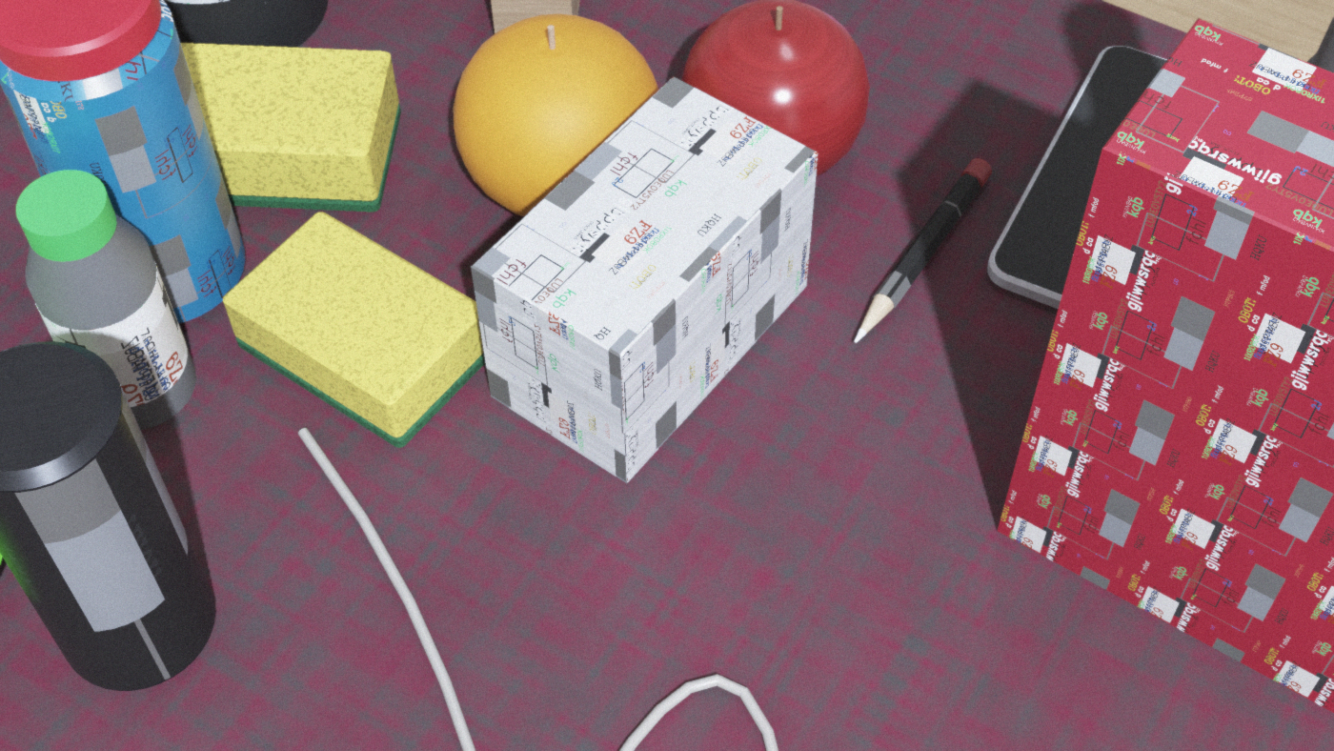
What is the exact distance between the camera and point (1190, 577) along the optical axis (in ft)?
1.91

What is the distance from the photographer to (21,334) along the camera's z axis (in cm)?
68.9

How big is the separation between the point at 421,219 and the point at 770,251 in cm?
16.0

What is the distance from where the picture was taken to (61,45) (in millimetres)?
572

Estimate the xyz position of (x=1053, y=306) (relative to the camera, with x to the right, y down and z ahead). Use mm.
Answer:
(153, -27, 690)

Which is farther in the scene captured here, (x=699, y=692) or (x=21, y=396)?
(x=699, y=692)

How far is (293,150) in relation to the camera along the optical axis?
699 millimetres

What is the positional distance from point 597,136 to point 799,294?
103 mm

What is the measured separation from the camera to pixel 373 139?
70.6 centimetres

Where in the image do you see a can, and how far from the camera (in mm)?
(94, 522), 516 mm

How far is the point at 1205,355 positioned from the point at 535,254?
0.23 meters

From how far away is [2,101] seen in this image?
766mm

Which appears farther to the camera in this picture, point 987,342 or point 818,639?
point 987,342

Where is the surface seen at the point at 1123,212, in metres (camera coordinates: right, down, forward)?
(0.126, -0.045, 0.483)

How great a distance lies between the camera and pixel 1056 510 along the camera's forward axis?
601 mm

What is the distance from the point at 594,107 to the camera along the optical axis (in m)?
0.67

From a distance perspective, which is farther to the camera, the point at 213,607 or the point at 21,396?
the point at 213,607

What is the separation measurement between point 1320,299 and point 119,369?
0.41m
